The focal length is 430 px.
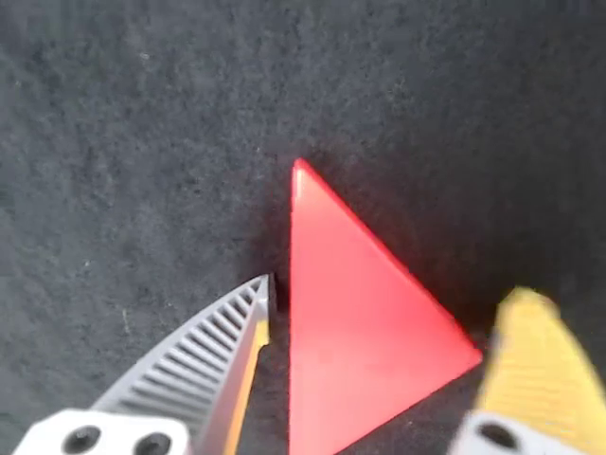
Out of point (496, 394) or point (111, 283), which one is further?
point (111, 283)

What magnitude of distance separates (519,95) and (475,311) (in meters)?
0.065

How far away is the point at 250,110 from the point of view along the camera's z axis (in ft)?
0.373

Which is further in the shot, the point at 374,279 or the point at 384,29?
the point at 374,279

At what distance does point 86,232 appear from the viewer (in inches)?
5.25

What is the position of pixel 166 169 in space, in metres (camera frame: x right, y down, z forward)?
(-0.036, -0.015, 0.123)

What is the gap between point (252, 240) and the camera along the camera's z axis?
0.436 ft

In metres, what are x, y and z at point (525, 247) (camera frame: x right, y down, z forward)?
(0.067, 0.007, 0.125)

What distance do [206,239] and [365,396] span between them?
72 mm

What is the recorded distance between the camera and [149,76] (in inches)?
4.38

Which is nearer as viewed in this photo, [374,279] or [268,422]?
[374,279]

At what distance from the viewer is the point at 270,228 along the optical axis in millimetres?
131

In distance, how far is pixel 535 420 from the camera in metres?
0.080

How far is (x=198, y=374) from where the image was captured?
0.091 metres

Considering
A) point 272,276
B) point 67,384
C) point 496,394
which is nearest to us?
point 496,394

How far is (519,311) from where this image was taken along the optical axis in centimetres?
11.0

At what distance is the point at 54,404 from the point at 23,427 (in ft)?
0.082

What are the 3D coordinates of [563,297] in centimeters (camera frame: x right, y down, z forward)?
(8.2, 2.3, 13.1)

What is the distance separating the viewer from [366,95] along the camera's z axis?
109 mm

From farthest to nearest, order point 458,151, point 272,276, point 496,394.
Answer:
point 272,276, point 458,151, point 496,394

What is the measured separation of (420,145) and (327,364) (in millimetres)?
73

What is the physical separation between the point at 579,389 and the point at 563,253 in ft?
0.159
